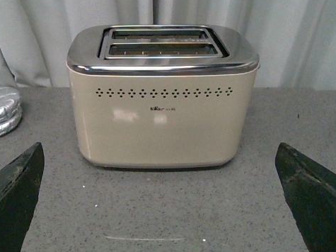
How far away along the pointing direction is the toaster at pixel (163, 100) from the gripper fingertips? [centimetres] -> Roughly 21.8 centimetres ahead of the tips.
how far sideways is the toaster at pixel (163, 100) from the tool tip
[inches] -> It comes to 1.2 inches to the right.
